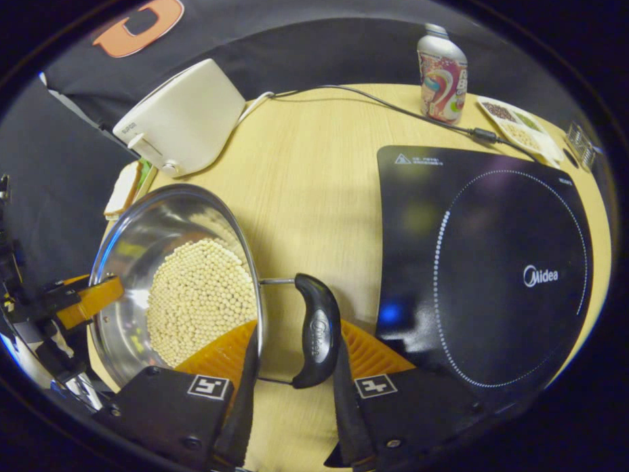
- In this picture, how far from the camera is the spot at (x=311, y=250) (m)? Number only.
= 0.210
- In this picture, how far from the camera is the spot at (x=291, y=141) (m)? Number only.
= 0.286
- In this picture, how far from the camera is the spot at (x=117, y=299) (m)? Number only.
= 0.190
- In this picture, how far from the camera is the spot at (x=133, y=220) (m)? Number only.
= 0.195
